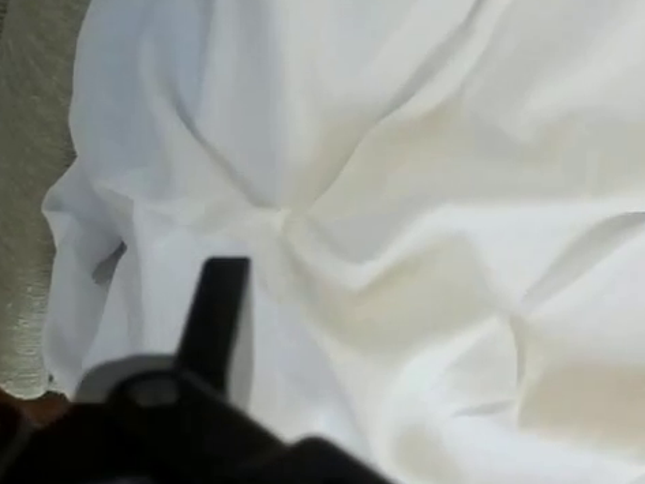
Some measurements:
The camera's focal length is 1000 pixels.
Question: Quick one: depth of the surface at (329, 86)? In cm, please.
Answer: About 29.1 centimeters.

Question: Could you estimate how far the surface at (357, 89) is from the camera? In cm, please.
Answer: About 29.3 centimeters.

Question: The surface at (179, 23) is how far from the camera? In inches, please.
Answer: About 12.5 inches.

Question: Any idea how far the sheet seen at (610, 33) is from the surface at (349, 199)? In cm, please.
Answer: About 9.3 centimeters.

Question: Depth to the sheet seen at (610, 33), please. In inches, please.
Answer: About 11.7 inches.

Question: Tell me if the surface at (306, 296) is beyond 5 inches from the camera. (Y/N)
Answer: Y.

